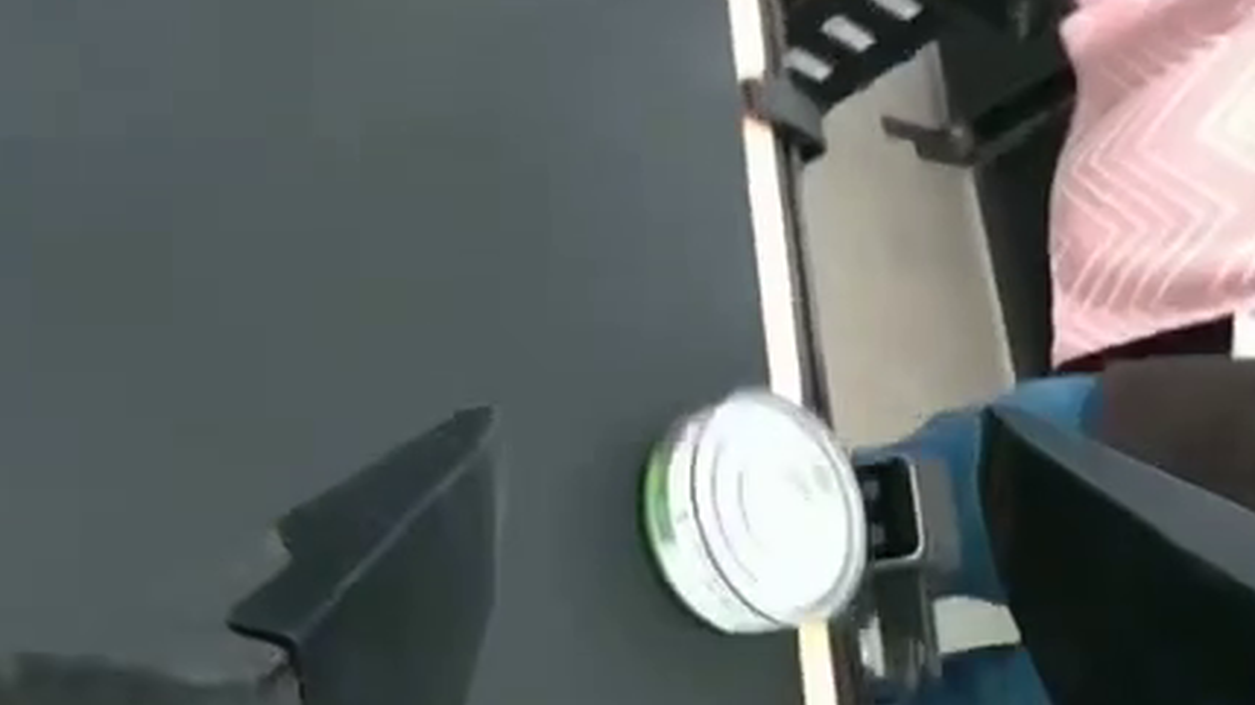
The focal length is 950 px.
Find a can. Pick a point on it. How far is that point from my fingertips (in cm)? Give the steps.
Where the fingertips would meet: at (736, 464), depth: about 11.0 cm
Can: at (753, 522), depth: about 33.2 cm
Ahead = object depth - fingertip depth = 33.2 - 11.0 = 22.2 cm
Right of the fingertips: about 2.7 cm
Down from the fingertips: about 5.9 cm
Straight-line distance = sqrt(ahead^2 + right^2 + down^2) = sqrt(22.2^2 + 2.7^2 + 5.9^2) = 23.1 cm
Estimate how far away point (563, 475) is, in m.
0.329
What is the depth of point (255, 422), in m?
0.268
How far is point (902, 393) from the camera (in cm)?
174.0
